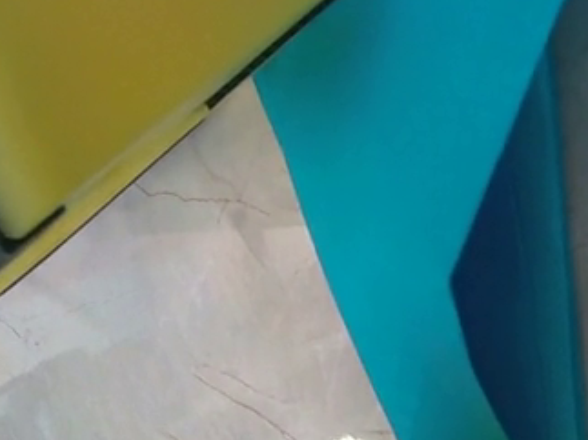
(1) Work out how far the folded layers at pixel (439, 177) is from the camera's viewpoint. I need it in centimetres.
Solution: 7.2 cm.
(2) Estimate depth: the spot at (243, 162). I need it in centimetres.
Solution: 9.9 cm.
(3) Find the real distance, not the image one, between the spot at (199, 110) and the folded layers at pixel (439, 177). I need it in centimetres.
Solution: 2.4 cm.
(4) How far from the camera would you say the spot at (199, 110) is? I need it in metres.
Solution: 0.069 m.
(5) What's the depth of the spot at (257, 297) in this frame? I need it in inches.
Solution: 4.1 in.
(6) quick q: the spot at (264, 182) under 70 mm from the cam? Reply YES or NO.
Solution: NO.
